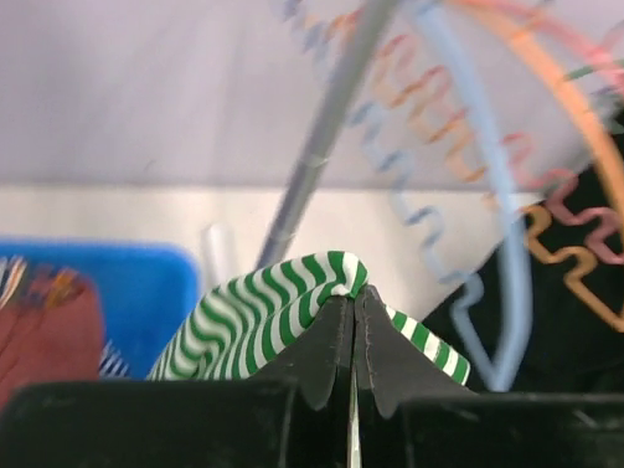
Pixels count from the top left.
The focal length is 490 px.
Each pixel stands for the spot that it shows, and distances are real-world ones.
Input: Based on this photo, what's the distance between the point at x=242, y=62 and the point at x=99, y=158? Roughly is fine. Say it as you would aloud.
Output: Twenty-five centimetres.
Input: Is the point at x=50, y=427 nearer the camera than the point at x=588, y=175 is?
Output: Yes.
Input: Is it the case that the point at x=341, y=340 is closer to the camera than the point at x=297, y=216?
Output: Yes.
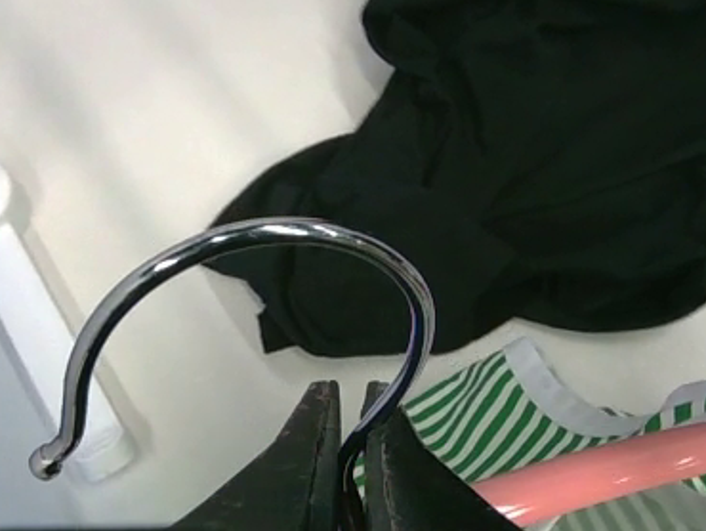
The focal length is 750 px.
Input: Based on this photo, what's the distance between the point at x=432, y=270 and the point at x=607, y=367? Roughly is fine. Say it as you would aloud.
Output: Twelve centimetres.
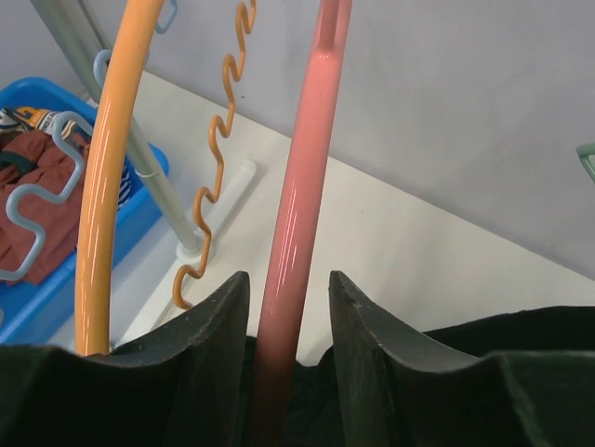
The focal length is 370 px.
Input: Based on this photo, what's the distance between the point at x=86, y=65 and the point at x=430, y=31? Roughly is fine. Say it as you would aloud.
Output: Thirty-six centimetres.
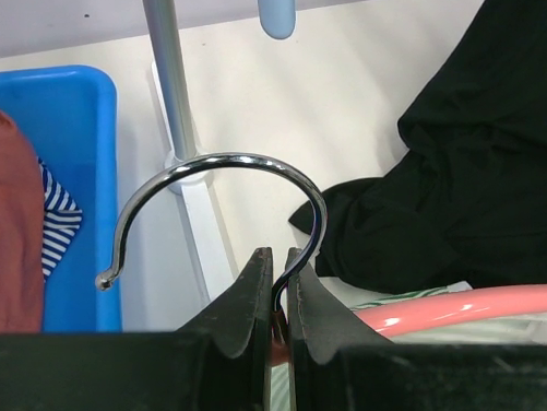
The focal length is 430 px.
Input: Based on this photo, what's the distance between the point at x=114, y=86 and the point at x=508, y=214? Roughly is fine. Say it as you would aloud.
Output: Forty-five centimetres.
